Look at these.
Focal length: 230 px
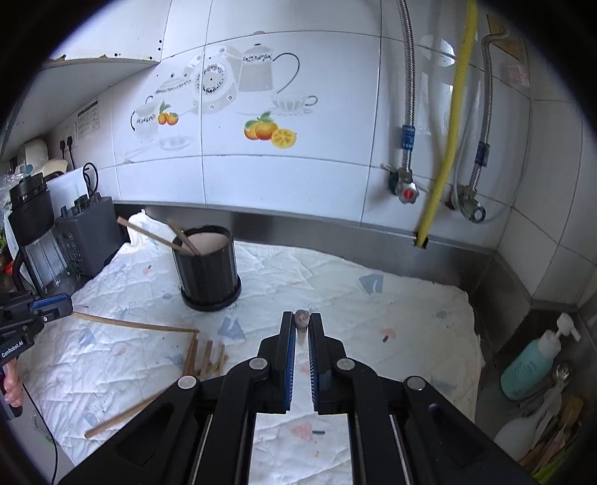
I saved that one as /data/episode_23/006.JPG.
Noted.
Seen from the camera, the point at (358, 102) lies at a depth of 12.1 inches.
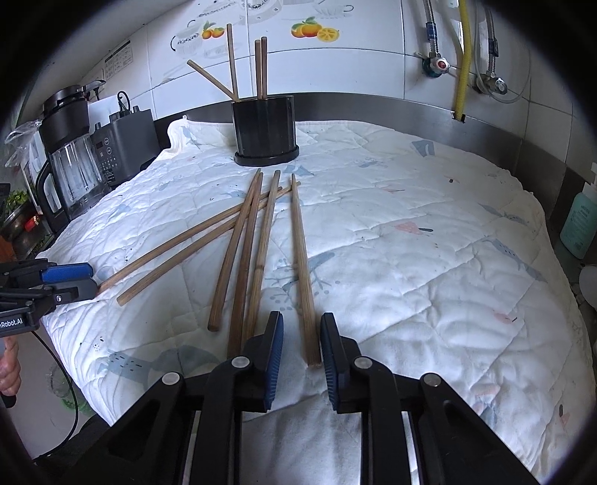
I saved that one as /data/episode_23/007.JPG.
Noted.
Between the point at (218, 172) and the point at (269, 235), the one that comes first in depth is the point at (269, 235).
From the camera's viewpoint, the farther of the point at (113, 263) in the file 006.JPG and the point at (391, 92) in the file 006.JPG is the point at (113, 263) in the file 006.JPG.
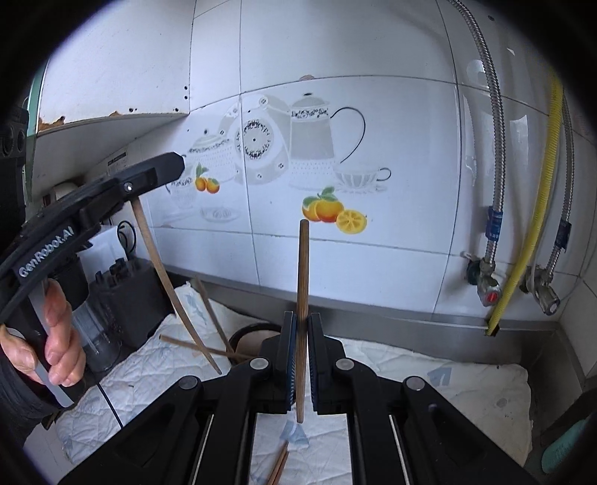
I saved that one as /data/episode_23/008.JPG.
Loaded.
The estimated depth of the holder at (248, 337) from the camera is 13.4 inches.
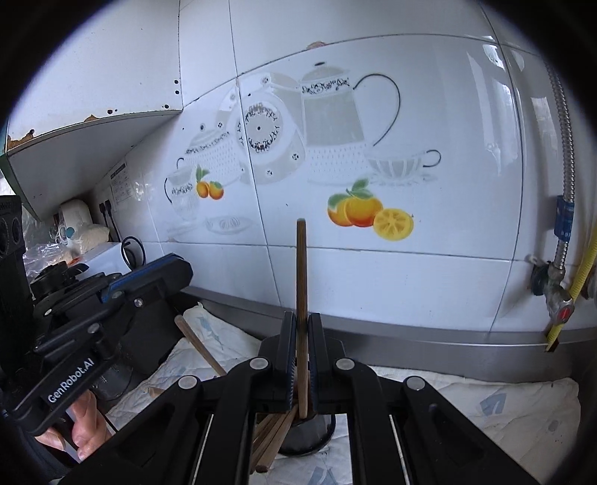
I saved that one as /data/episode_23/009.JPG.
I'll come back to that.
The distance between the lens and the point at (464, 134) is 6.2 inches.
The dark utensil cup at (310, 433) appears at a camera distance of 8.1 inches.
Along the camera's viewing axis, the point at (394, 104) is 7.0 inches out.
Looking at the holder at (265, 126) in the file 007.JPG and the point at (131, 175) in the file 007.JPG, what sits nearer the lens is the holder at (265, 126) in the file 007.JPG.
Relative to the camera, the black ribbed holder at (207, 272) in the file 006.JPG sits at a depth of 12.8 inches.
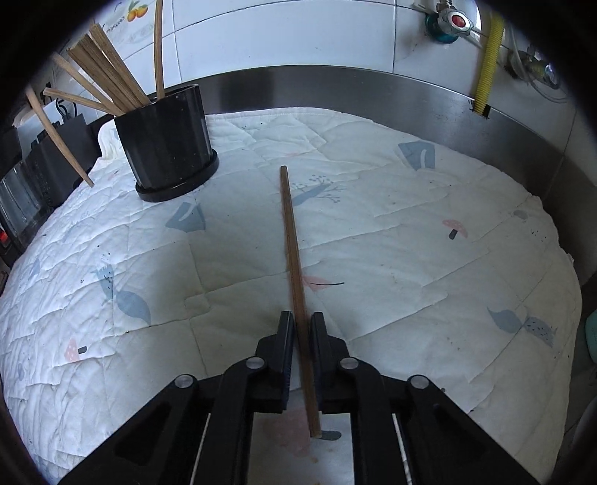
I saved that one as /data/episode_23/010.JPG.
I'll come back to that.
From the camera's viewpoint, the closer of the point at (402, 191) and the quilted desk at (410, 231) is the quilted desk at (410, 231).
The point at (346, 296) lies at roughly 5.4 inches from the camera.
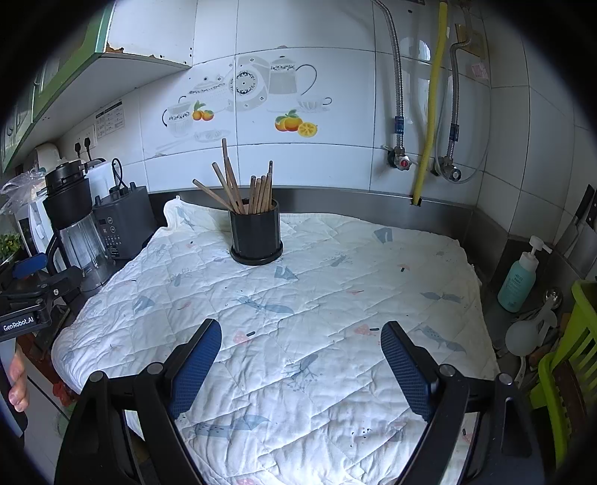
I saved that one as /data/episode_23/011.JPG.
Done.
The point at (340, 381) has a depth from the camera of 9.7 inches.
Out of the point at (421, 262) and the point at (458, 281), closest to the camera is the point at (458, 281).
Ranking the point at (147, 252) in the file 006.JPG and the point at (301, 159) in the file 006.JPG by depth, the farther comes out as the point at (147, 252) in the file 006.JPG.
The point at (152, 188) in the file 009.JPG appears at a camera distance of 16.2 inches.
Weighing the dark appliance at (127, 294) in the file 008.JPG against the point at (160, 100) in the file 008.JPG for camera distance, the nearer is the point at (160, 100) in the file 008.JPG.
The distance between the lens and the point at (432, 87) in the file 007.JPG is 12.3 inches.
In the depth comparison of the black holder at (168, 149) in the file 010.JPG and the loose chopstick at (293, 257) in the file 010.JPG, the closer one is the loose chopstick.
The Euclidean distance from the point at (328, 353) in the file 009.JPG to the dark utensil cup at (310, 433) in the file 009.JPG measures 7.8 inches.
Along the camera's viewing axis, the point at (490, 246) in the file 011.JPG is 16.4 inches out.
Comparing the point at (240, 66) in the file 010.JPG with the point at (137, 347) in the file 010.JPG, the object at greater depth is the point at (240, 66) in the file 010.JPG.
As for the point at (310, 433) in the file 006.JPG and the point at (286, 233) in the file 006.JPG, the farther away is the point at (286, 233) in the file 006.JPG.
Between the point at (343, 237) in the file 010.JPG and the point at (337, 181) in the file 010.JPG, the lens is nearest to the point at (343, 237) in the file 010.JPG.
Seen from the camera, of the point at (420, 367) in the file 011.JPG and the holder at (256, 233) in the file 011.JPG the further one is the holder at (256, 233) in the file 011.JPG.
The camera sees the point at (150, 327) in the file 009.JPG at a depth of 15.5 inches.
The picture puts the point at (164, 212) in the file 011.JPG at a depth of 21.6 inches.
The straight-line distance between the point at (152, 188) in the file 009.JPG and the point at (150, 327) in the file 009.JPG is 11.7 inches.
